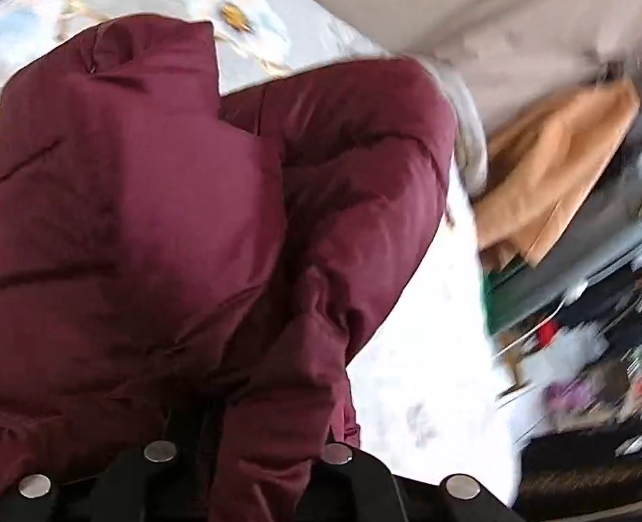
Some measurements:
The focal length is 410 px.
Distance of the surface at 380,392 relative to the surface at 222,225? Use a full sentence. -> In the real scene, the surface at 222,225 and the surface at 380,392 are separated by 389 millimetres, point to point.
For this image, determine the depth of the surface at 380,392. Use a full sentence. -> The distance between the lens and the surface at 380,392 is 447 millimetres.
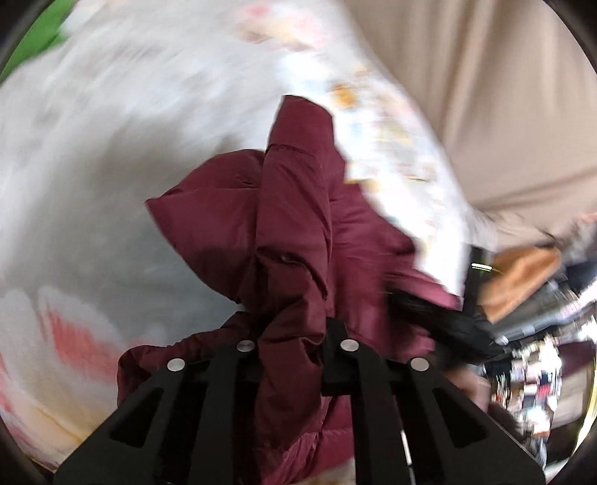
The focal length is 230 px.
Distance of the surface at 225,250 relative to the surface at 138,252? Use a full sentence. -> In the real scene, the surface at 138,252 and the surface at 225,250 are separated by 85 millimetres, point to point.
For this image, determine the depth of the surface at 138,252. Use a full sentence. -> The distance between the lens and the surface at 138,252 is 134 millimetres.
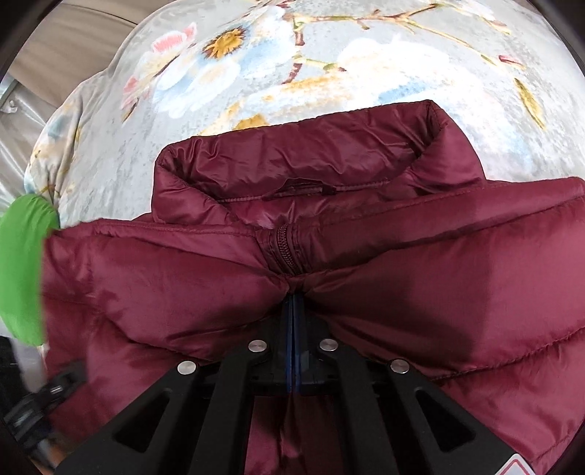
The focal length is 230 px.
Distance of the surface at 446,235 relative to the surface at 310,327? Use a full sentence. -> In the real scene, the surface at 310,327 and the surface at 446,235 are separated by 67 millimetres, point to point.
For this image, determine the depth of the surface at 216,64. Use a full sentence. -> The distance between the lens and the surface at 216,64 is 205 millimetres.
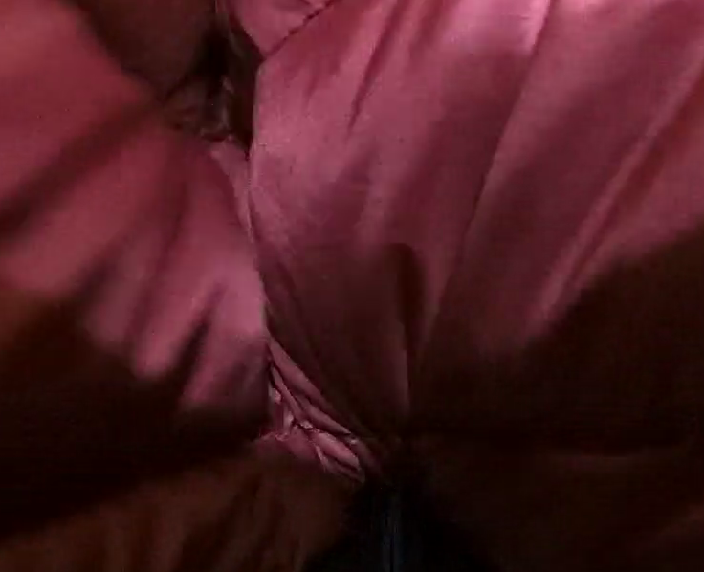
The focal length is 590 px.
Distance of the surface at 635,11 relative to the surface at 608,16? Use a full sentence. -> In the real scene, the surface at 608,16 and the surface at 635,11 are separated by 3 millimetres, point to point.
For this image, determine the depth of the surface at 489,3. Use a full sentence. -> The distance between the lens and the surface at 489,3 is 72 millimetres.
